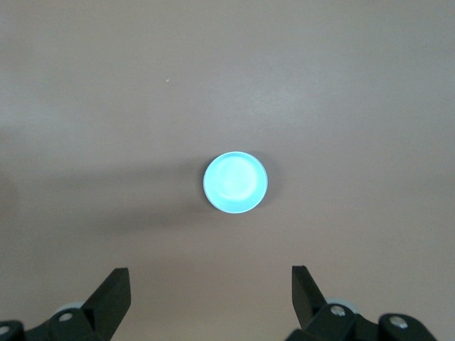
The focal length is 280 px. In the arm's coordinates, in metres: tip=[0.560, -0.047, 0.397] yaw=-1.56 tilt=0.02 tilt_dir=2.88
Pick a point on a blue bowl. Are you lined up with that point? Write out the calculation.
Blue bowl: pixel (236, 175)
Spot straight below the gripper: (223, 174)
Offset right in the picture ≈ 0.027 m
Offset up in the picture ≈ -0.003 m
Picture right, in the arm's axes = (cos(yaw), sin(yaw)) = (cos(-1.56), sin(-1.56)) = (0.011, -1.000)
Picture up, in the arm's axes = (-sin(yaw), cos(yaw)) = (1.000, 0.011)
Move = offset right × picture right + offset up × picture up = 0.027 × (0.011, -1.000) + (-0.003) × (1.000, 0.011) = (-0.003, -0.027) m
New position = tip + move = (0.560, -0.047) + (-0.003, -0.027) = (0.557, -0.074) m
Distance to move = √((-0.003)² + (-0.027)²) = 0.027 m
Lined up (within 0.02 m)? 0.027 ≥ 0.02, so no
